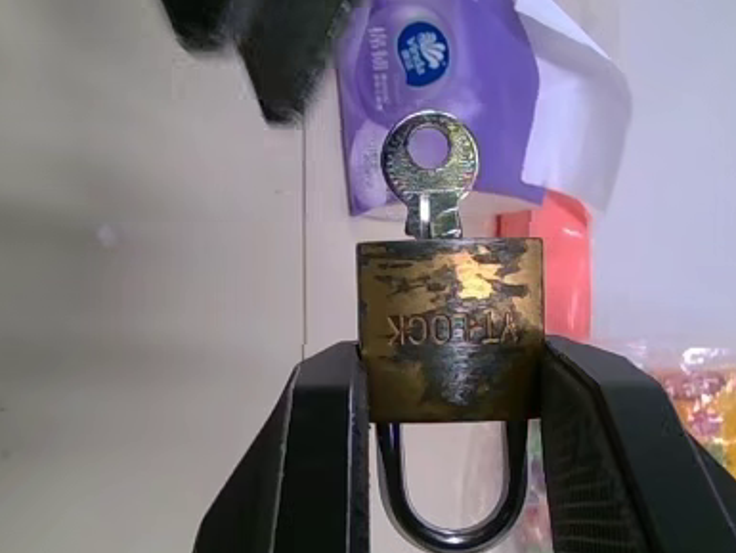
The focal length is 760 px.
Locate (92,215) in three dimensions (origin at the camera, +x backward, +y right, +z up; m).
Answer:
(-0.206, -0.077, 0.017)

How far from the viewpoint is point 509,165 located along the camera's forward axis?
1.016 ft

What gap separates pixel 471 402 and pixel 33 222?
138mm

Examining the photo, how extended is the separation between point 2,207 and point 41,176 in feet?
0.05

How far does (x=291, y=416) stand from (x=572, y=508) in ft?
0.10

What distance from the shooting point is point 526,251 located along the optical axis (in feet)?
0.33

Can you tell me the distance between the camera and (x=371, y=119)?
307 millimetres

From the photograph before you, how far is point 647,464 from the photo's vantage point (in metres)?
0.07

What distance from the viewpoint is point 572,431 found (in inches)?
3.24

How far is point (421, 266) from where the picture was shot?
0.10 metres

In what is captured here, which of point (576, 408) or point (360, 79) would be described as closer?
point (576, 408)

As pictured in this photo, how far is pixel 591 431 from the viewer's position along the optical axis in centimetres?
7.5

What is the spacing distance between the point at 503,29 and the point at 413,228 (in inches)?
8.66

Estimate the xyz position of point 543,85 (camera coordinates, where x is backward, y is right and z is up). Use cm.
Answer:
(-31.1, 7.0, 7.6)

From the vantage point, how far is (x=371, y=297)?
95 millimetres

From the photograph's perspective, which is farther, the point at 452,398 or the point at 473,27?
the point at 473,27

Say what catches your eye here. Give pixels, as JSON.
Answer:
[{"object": "closed shackle", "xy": [442, 496]}]

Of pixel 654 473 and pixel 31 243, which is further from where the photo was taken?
pixel 31 243
